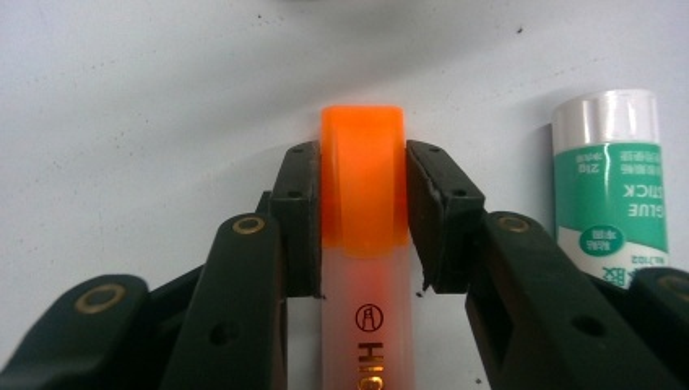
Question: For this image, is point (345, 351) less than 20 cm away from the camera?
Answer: Yep.

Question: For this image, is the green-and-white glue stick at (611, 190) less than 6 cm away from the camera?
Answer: Nope.

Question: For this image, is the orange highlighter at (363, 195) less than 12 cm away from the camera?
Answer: Yep.

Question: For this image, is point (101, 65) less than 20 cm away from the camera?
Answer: Yep.

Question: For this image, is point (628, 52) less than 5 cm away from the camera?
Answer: Nope.

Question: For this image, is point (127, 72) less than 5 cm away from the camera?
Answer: Nope.

